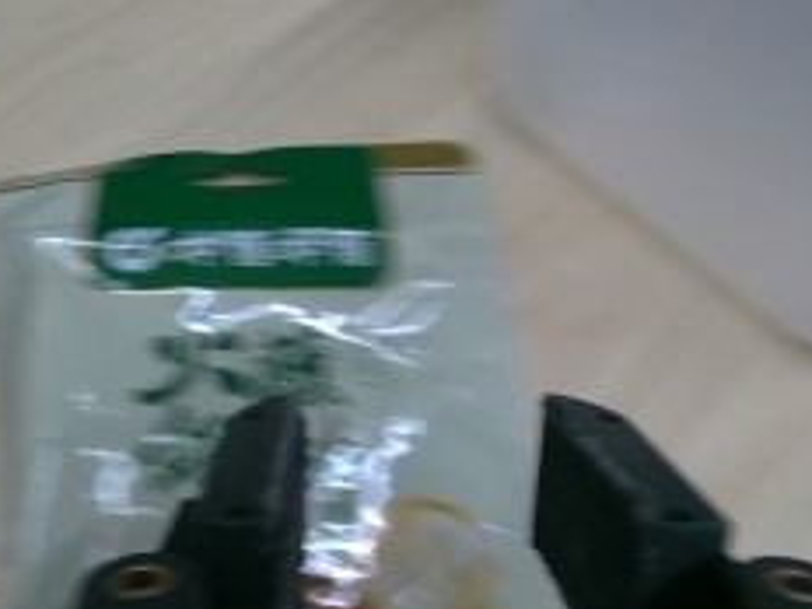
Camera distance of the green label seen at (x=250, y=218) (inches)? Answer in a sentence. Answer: The estimated depth of the green label seen at (x=250, y=218) from the camera is 7.8 in.
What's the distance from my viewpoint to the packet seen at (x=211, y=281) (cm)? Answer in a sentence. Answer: From where the picture was taken, the packet seen at (x=211, y=281) is about 19.0 cm away.
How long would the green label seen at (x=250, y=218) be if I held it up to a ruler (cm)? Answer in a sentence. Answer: Physically, the green label seen at (x=250, y=218) is about 7.3 cm in length.
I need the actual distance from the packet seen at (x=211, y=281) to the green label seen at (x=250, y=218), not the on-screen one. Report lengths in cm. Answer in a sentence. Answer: From the packet seen at (x=211, y=281) to the green label seen at (x=250, y=218) it is 2.1 cm.
